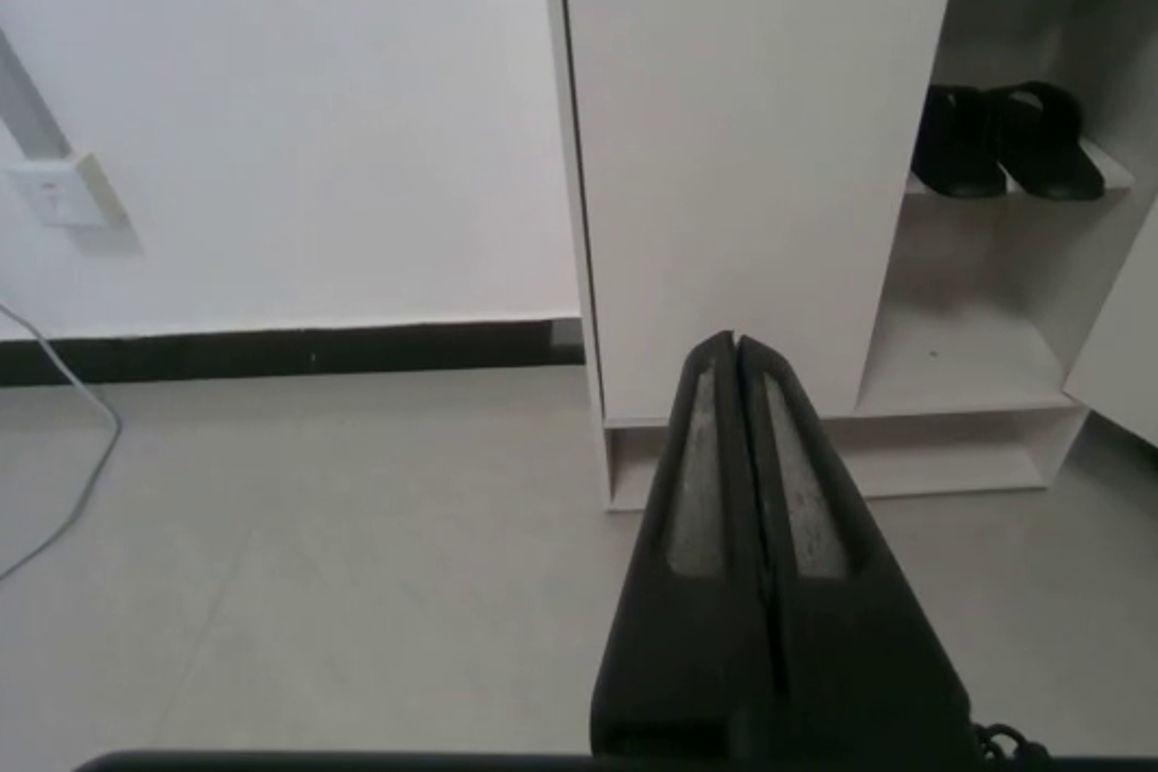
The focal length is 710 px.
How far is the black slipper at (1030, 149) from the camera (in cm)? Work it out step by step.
Physical span ≈ 7.5 cm
Endpoints: (997, 160), (1080, 133)
Span in the image = √((1080 − 997)² + (160 − 133)²) = 87 px
Depth = focal length × physical span ÷ span in the image = 710 × 7.5 ÷ 87 = 61.2 cm
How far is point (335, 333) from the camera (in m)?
0.843
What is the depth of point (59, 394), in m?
0.850
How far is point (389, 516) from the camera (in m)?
0.729
